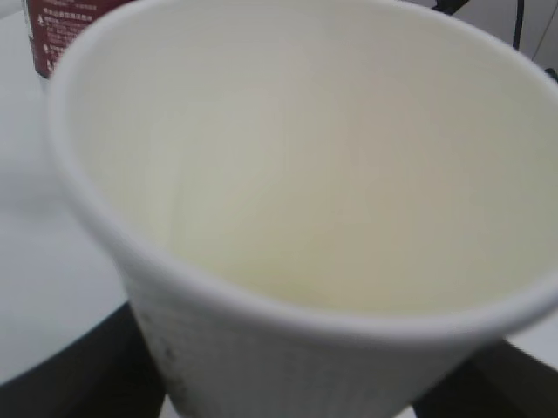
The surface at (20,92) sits 37.2 centimetres from the camera.
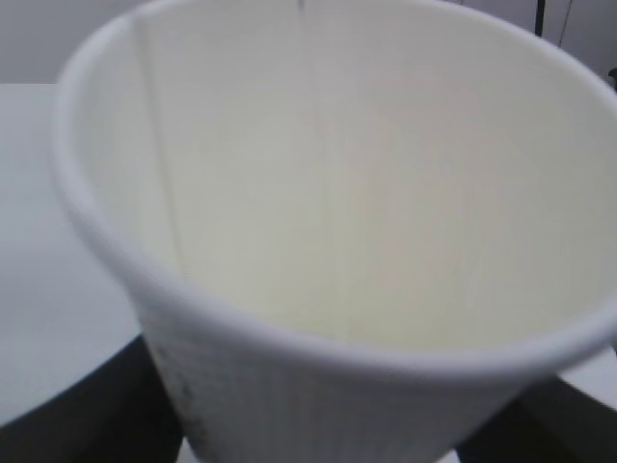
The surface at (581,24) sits 117.6 centimetres from the camera.
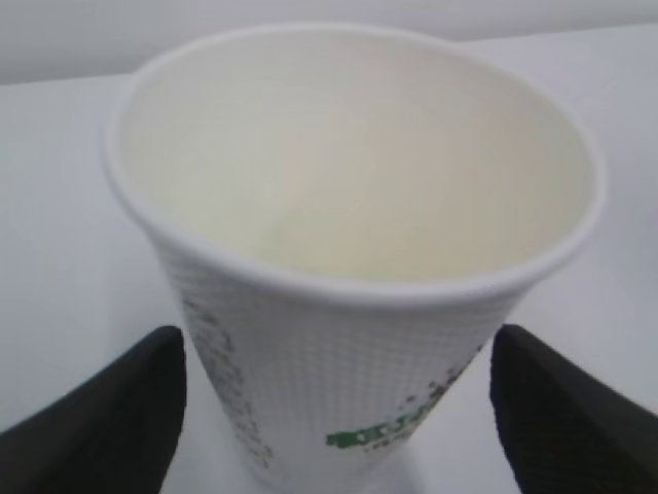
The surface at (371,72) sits 11.9 centimetres from the camera.
